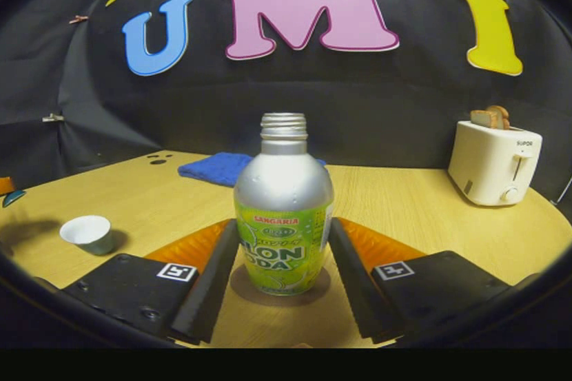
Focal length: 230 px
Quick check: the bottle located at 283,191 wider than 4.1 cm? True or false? True
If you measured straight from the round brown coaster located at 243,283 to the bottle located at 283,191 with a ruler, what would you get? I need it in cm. 11
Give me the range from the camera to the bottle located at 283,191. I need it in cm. 11
